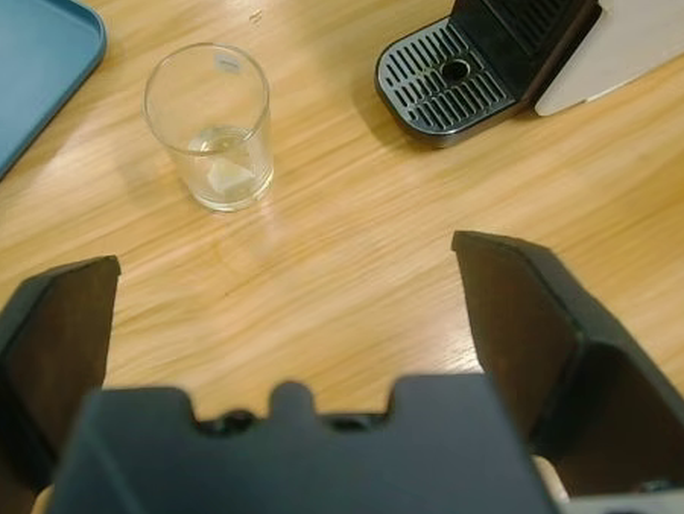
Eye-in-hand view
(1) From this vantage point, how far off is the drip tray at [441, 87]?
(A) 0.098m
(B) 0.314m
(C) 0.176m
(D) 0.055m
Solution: (B)
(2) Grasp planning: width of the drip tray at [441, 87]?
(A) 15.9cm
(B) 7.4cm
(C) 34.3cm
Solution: (B)
